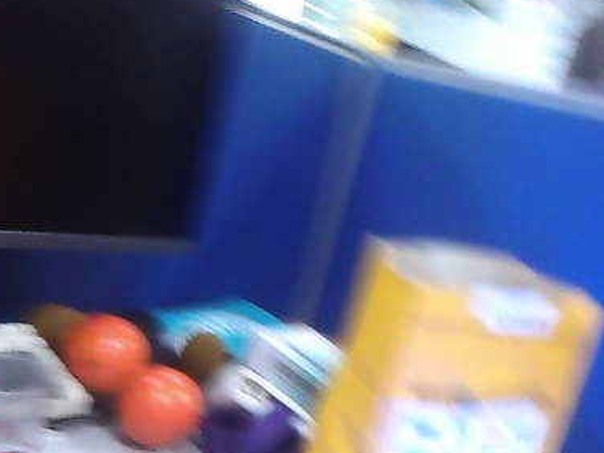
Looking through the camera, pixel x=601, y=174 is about 87.1 centimetres away.
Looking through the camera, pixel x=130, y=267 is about 91.3 centimetres away.
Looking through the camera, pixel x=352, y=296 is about 112.1 centimetres away.
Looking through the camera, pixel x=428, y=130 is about 104.8 centimetres away.
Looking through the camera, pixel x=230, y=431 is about 70.5 centimetres away.
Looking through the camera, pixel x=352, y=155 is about 113.5 centimetres away.
